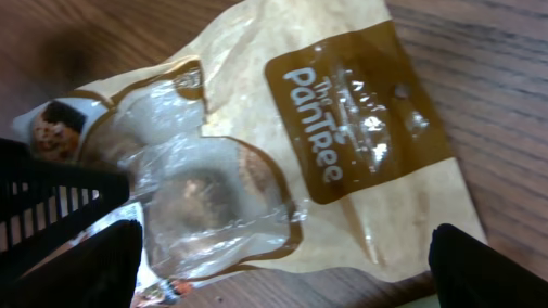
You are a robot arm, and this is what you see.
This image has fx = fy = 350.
**Is the packet beyond where the jaws end up after a 5.3 centimeters advance along their pointing direction?**
yes

**The packet, left or right of the fingertips, and how much?**
left 0.8 centimeters

